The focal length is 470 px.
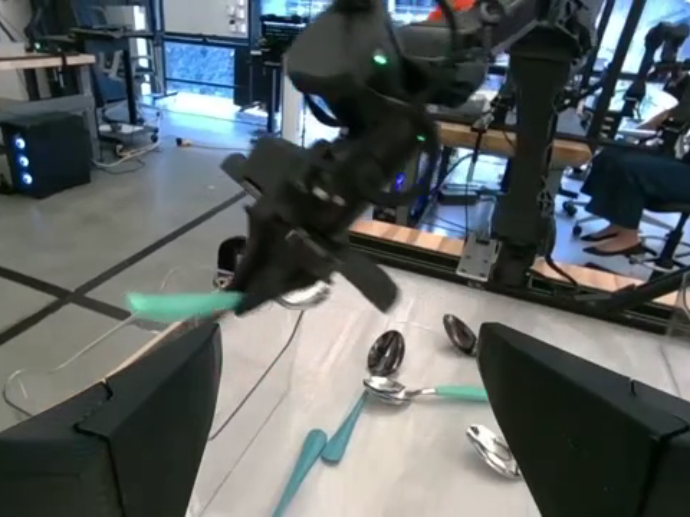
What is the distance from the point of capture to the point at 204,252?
8.340ft

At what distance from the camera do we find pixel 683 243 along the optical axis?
8.145ft

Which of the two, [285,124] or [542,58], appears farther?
[285,124]

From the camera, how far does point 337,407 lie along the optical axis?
51.1 centimetres

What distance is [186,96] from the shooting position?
5276 mm

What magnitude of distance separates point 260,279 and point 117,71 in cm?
491.9

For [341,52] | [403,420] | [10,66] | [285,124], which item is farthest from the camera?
[285,124]

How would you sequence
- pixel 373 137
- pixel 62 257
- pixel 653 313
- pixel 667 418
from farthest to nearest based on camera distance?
pixel 62 257 > pixel 653 313 > pixel 373 137 > pixel 667 418

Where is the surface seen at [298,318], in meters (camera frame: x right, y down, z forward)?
(-0.067, 0.084, 0.652)

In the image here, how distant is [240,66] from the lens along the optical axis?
4946 millimetres

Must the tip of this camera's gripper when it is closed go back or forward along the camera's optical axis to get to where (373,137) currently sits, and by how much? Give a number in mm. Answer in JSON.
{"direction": "forward", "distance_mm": 219}

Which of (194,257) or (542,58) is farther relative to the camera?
(194,257)

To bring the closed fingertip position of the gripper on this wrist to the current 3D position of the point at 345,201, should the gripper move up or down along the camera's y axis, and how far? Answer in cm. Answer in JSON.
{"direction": "up", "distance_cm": 6.0}

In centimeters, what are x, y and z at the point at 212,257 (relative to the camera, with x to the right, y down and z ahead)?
(-73.1, -0.4, 249.9)

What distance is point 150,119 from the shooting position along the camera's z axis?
4.757 m

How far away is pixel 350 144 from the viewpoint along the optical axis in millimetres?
326

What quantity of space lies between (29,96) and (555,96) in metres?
3.963

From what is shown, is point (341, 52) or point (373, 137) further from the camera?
point (373, 137)

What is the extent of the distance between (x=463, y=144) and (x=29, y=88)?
326.4cm

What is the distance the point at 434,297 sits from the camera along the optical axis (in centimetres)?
74.1

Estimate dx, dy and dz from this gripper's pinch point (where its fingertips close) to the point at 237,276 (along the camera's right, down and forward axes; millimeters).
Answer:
(-87, -6, 255)

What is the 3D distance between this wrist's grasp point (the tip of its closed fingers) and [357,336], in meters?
0.525

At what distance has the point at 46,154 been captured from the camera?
9.545 ft

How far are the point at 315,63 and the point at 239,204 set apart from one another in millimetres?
2996

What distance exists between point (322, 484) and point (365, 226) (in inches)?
22.71

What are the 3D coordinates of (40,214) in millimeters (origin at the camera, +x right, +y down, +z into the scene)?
(-1911, -276, 2766)

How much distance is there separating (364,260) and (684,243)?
2758 mm
